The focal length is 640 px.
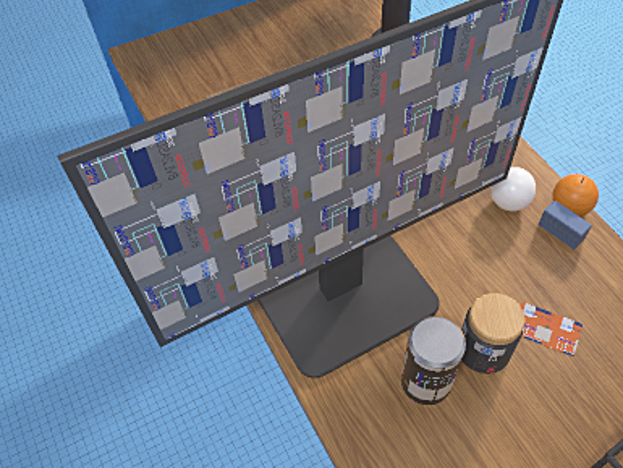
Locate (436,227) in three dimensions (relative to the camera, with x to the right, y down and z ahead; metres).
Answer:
(0.190, -0.010, 0.963)

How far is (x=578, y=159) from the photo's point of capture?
85.65 inches

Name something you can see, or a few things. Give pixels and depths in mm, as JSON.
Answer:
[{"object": "jar", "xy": [492, 332], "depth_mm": 748}, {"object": "ball", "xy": [515, 190], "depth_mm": 925}, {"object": "card", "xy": [550, 329], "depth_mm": 852}]

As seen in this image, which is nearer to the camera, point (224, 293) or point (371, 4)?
point (224, 293)

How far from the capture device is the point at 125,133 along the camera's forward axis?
50.1 cm

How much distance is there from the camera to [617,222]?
6.595ft

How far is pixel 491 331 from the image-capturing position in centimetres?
74.9

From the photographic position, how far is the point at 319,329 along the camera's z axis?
859mm

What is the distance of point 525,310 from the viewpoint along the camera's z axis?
2.859ft

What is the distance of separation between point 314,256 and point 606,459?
389 mm

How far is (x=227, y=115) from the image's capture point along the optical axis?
0.534m

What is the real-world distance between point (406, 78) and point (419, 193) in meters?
0.197

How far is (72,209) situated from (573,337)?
5.682 feet

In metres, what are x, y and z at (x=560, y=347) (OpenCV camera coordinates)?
(0.336, 0.153, 0.836)

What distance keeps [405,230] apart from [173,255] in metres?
0.433

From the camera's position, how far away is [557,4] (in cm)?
64.3
